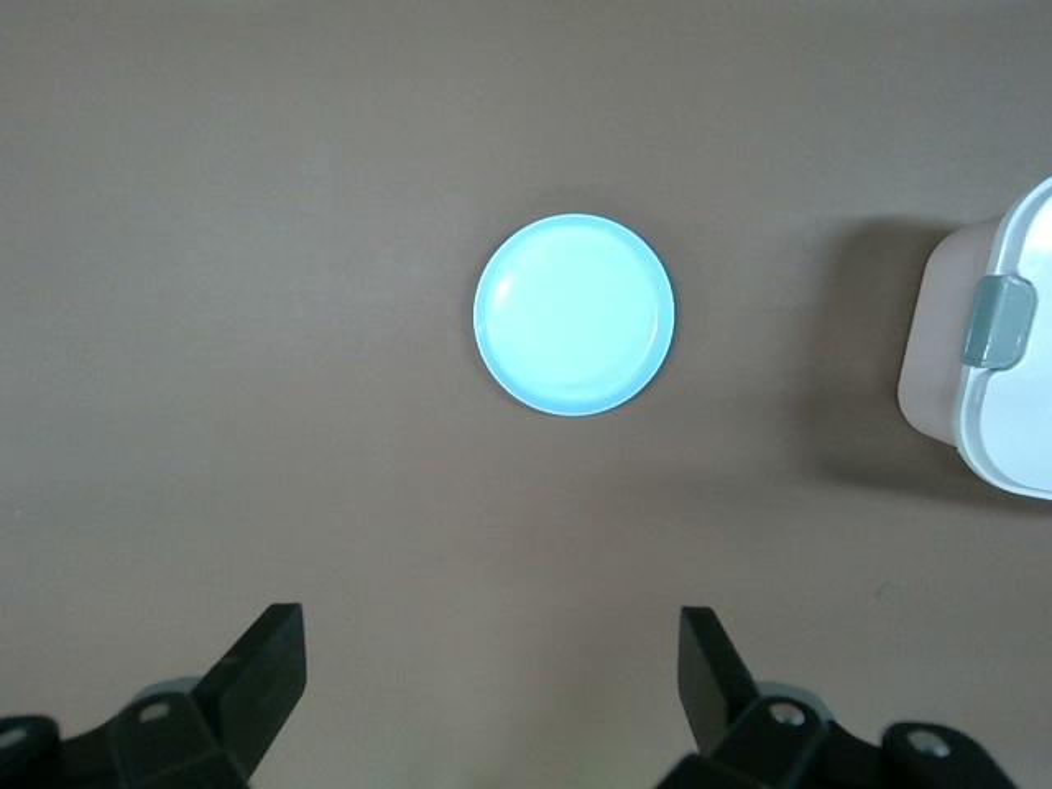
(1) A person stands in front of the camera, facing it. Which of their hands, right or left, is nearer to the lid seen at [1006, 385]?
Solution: left
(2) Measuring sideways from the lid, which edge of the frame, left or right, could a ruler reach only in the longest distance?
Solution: left
